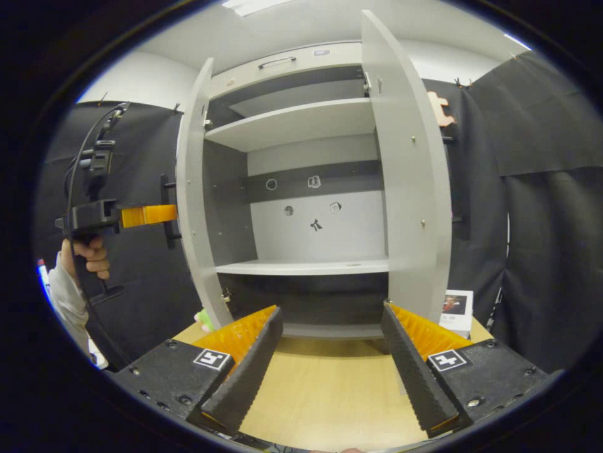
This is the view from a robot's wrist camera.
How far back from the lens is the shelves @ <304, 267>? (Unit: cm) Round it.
It's 52 centimeters away.
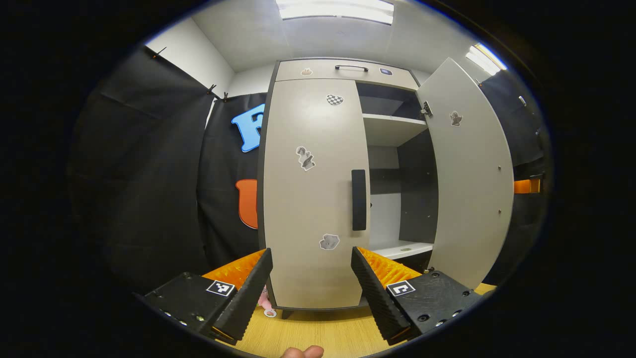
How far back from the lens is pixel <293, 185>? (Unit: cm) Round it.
It's 34 centimeters away.
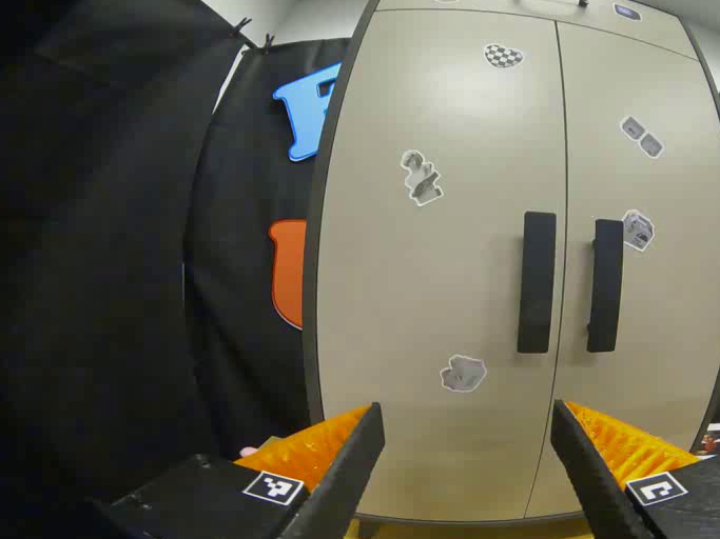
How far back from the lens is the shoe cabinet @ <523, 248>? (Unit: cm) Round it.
It's 29 centimeters away.
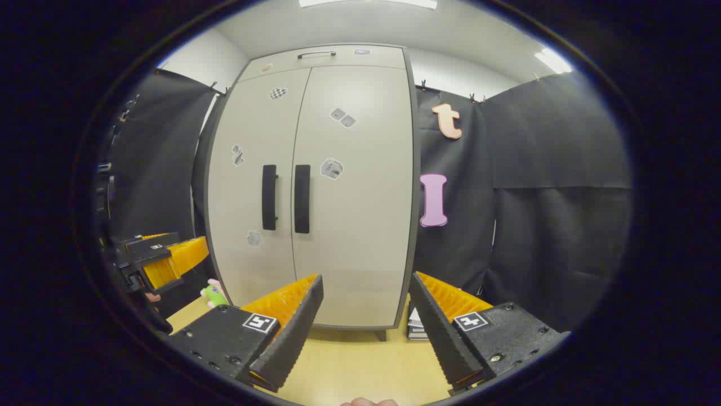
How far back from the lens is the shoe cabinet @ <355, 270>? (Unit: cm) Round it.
It's 38 centimeters away.
